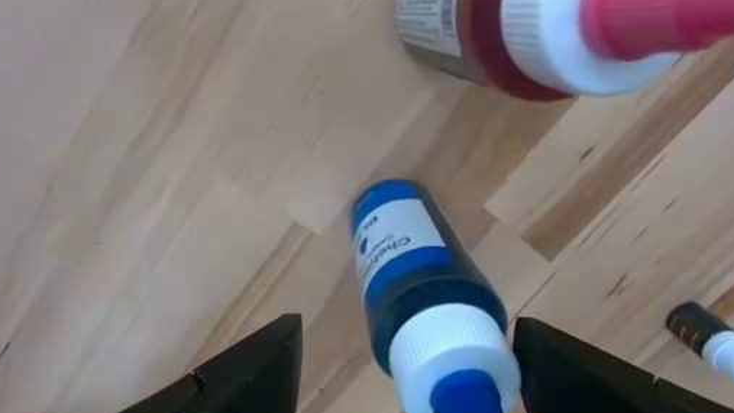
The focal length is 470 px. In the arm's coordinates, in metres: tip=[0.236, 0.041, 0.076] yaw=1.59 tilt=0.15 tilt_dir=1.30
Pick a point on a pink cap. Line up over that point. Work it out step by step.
Pink cap: pixel (639, 25)
Where the gripper would land: (417, 340)
Offset right in the image: about 0.019 m
Offset up in the image: about 0.064 m
Image right, in the arm's axes = (cos(yaw), sin(yaw)) = (cos(1.59), sin(1.59)) = (-0.019, 1.000)
Image up, in the arm's axes = (-sin(yaw), cos(yaw)) = (-1.000, -0.019)
Move = offset right * image right + offset up * image up = 0.019 * (-0.019, 1.000) + 0.064 * (-1.000, -0.019) = (-0.064, 0.018) m
New position = tip + move = (0.236, 0.041) + (-0.064, 0.018) = (0.172, 0.059) m
Distance to move = sqrt((-0.064)^2 + 0.018^2) = 0.066 m
Lined up before moving (within 0.02 m)? 0.066 >= 0.02, so no
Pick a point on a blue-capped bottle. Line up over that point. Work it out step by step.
Blue-capped bottle: pixel (433, 305)
Where the gripper would land: (417, 340)
Offset right in the image: about 0.003 m
Offset up in the image: about 0.010 m
Image right, in the arm's axes = (cos(yaw), sin(yaw)) = (cos(1.59), sin(1.59)) = (-0.019, 1.000)
Image up, in the arm's axes = (-sin(yaw), cos(yaw)) = (-1.000, -0.019)
Move = offset right * image right + offset up * image up = 0.003 * (-0.019, 1.000) + 0.010 * (-1.000, -0.019) = (-0.010, 0.003) m
New position = tip + move = (0.236, 0.041) + (-0.010, 0.003) = (0.226, 0.044) m
Distance to move = sqrt((-0.010)^2 + 0.003^2) = 0.010 m
Lined up before moving (within 0.02 m)? 0.010 < 0.02, so yes
